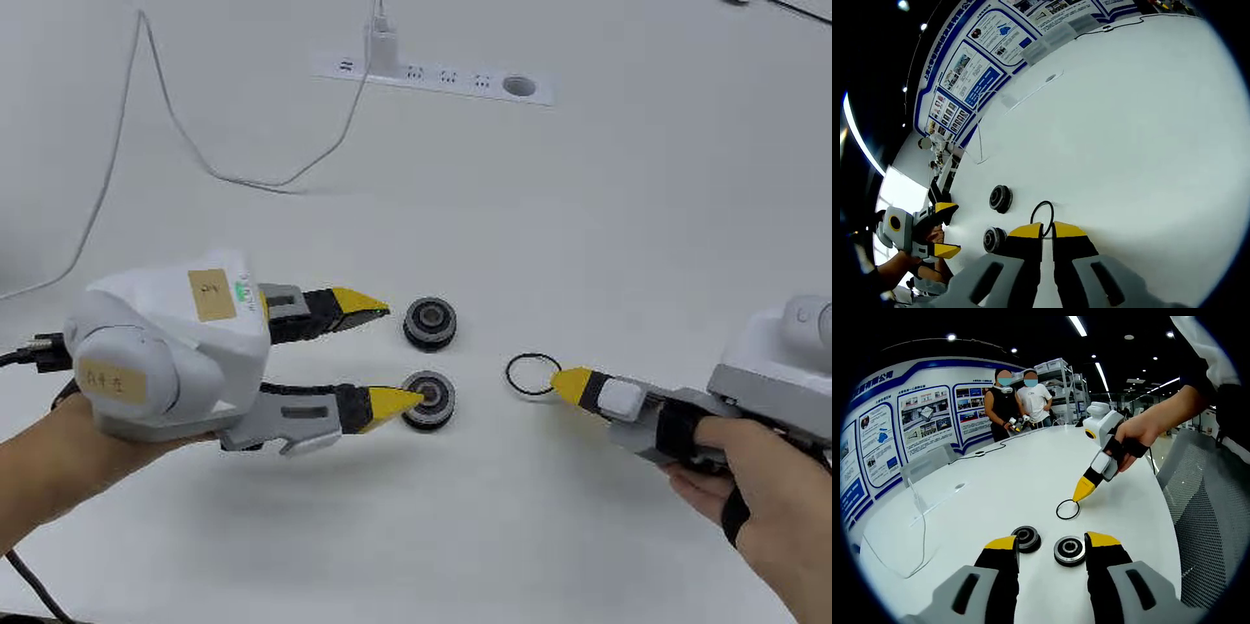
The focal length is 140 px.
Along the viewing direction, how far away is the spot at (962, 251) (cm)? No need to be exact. 23cm
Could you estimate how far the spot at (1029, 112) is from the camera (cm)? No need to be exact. 33cm
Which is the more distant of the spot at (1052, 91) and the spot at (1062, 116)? The spot at (1052, 91)
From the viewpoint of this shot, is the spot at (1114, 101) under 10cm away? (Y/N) N
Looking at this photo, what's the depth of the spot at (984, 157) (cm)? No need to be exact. 40cm
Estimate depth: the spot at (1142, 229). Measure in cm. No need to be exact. 8cm
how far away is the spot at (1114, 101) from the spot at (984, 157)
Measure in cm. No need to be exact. 39cm
